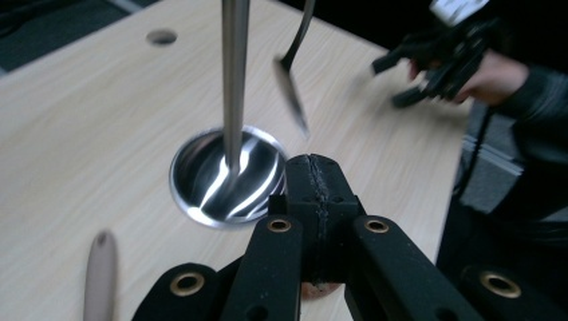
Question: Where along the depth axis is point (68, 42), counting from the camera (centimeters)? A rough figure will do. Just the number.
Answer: 144

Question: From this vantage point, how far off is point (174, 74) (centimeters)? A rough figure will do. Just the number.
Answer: 45

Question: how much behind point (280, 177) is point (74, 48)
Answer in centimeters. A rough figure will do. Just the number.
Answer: 8

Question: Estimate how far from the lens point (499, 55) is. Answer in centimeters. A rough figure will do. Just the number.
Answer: 38

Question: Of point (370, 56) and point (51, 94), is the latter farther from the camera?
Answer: nope

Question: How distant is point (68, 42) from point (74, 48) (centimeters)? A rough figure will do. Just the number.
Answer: 131

